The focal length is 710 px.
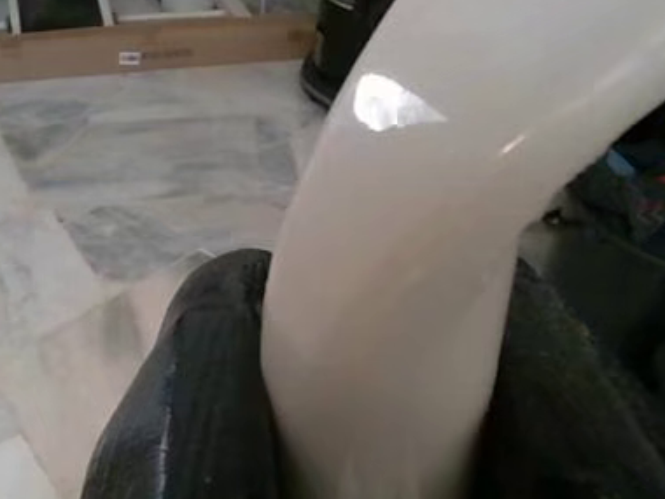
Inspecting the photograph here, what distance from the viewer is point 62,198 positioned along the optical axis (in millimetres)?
1240

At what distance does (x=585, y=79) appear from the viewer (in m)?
0.09

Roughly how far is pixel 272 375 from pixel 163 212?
121.7 cm

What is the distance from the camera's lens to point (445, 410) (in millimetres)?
63

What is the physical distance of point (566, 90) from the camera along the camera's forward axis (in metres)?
0.09

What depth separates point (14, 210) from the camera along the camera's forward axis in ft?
3.93

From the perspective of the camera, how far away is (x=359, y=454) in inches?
2.50

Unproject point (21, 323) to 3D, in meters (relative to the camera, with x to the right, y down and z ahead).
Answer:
(-0.456, 0.107, 0.996)

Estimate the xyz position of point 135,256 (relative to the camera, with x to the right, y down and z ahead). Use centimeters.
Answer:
(-32.5, 1.1, 114.2)

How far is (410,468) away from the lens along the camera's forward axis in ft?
0.21

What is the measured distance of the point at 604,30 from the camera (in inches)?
3.33

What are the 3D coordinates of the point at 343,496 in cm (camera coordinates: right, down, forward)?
(0.1, 2.3, 6.7)

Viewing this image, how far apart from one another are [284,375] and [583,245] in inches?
38.48

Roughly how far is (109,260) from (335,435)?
3.688ft

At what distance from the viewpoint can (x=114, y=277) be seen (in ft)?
3.59

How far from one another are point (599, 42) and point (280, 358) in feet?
0.17
